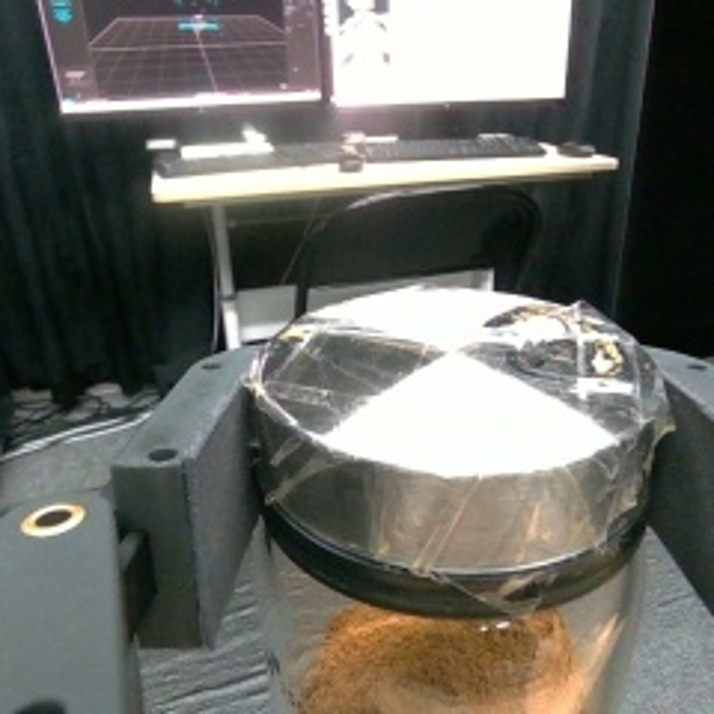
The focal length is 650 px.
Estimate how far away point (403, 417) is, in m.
0.075
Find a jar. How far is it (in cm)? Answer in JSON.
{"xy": [462, 409], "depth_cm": 7.6}
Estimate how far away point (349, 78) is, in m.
1.688
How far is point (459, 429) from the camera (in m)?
0.073
